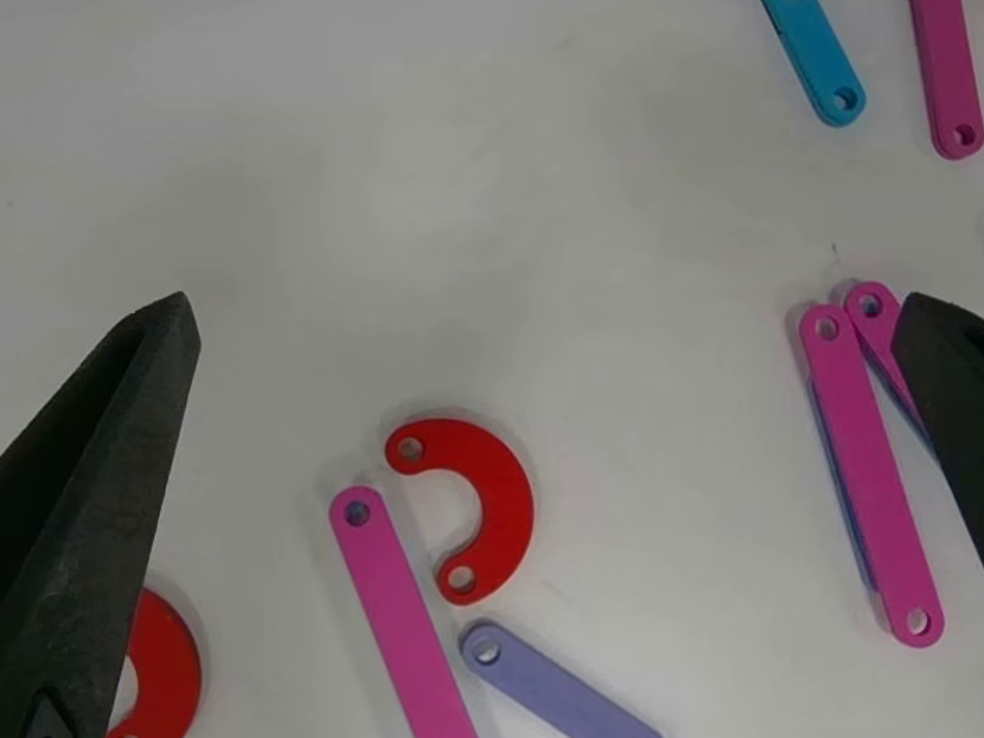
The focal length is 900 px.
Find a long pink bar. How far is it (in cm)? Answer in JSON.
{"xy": [828, 336], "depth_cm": 34.3}
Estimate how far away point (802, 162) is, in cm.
35.8
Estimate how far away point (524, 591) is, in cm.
32.9
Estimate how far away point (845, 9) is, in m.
0.37
